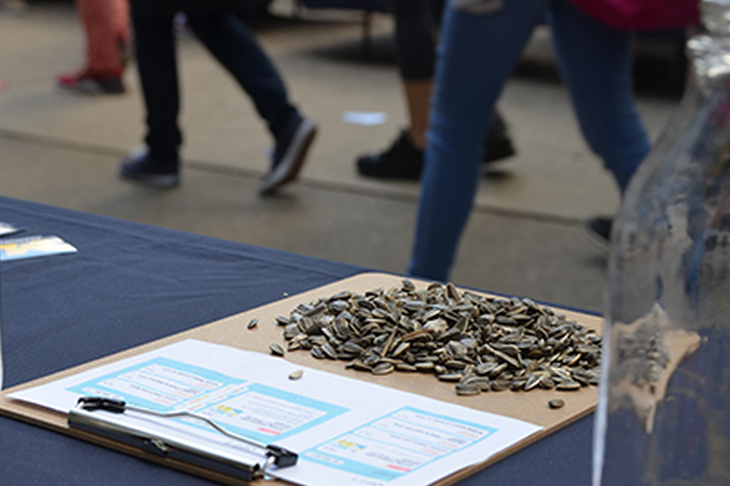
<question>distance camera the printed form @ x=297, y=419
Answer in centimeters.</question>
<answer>About 79.4 cm from the camera.</answer>
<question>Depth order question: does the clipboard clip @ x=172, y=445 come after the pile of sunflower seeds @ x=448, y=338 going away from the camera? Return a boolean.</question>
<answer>False</answer>
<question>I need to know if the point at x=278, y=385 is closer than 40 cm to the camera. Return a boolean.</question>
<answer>False</answer>
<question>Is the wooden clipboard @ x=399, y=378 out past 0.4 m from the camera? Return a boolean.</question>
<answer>True</answer>
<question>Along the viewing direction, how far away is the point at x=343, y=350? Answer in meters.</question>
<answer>Somewhere near 0.881 m.</answer>
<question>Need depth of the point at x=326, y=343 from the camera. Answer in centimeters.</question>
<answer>Depth: 88.8 cm.</answer>
